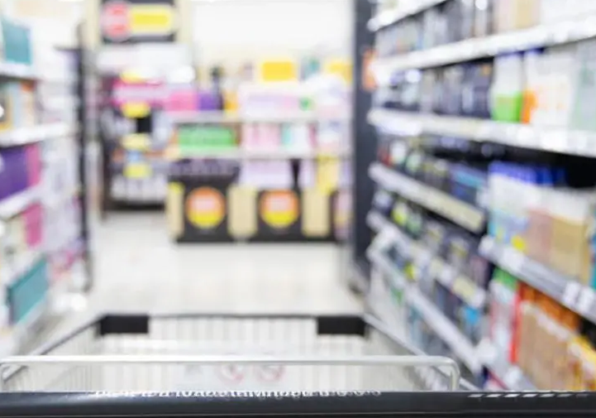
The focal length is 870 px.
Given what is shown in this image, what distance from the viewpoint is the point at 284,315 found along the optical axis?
2.43 m

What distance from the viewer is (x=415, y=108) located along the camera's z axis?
5222 mm

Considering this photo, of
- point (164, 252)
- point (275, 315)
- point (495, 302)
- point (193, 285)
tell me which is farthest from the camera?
point (164, 252)

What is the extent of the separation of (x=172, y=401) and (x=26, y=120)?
5.17 m

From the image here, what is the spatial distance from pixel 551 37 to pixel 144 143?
1043cm

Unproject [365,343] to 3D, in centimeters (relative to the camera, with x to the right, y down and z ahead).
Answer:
(18, 37, 241)

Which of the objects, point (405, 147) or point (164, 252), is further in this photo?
point (164, 252)

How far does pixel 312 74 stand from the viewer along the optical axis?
1325 centimetres

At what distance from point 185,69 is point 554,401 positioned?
39.4 feet

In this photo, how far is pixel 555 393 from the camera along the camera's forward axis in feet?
3.45

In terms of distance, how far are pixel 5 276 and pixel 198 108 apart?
215 inches

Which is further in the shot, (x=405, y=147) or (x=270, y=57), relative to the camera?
(x=270, y=57)

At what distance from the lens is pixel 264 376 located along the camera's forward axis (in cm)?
191

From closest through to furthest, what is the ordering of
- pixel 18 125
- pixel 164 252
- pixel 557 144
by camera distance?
pixel 557 144, pixel 18 125, pixel 164 252

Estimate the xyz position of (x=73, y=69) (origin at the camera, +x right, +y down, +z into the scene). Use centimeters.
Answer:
(-193, -120, 738)

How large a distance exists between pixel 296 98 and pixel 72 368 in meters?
8.29

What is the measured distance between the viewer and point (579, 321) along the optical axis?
9.70ft

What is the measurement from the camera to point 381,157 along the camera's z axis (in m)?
6.70

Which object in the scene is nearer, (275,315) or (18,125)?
(275,315)

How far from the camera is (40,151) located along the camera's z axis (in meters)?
6.36

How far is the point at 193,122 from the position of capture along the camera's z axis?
10.1 metres

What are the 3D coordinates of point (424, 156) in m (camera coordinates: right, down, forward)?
(0.73, -0.31, 5.15)

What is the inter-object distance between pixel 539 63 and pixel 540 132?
0.30 metres
